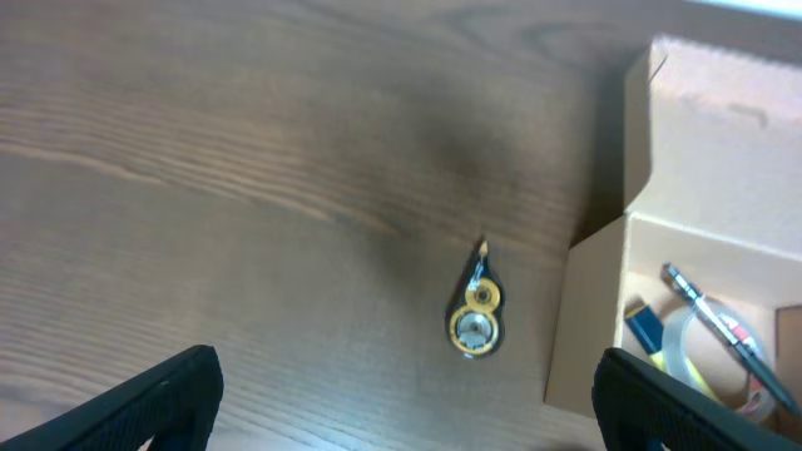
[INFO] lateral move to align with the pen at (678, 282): 224 millimeters to the right
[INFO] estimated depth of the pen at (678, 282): 329 millimeters
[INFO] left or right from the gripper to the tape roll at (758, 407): right
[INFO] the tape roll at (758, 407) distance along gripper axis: 150 millimeters
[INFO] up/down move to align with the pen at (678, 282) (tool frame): 114 millimeters down
